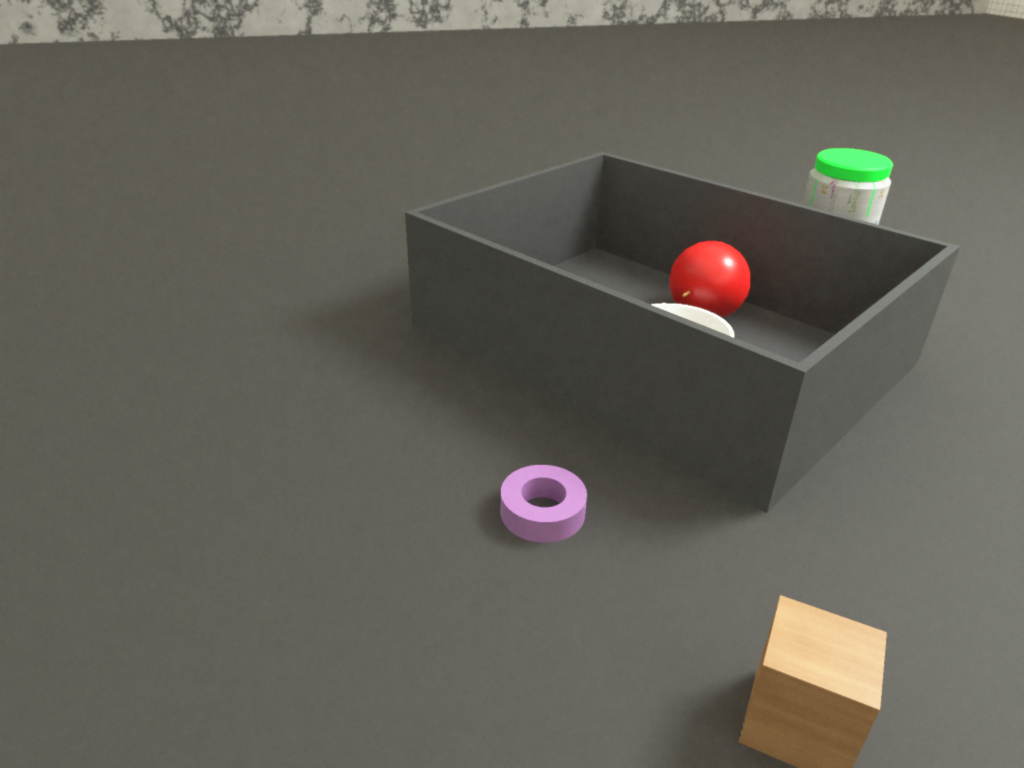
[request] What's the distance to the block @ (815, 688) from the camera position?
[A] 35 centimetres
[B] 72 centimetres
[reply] [A]
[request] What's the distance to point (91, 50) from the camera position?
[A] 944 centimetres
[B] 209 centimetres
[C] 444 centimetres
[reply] [B]
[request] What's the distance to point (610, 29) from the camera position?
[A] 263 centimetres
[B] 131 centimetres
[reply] [A]
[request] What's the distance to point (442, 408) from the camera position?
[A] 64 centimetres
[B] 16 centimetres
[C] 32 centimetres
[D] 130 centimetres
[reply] [A]
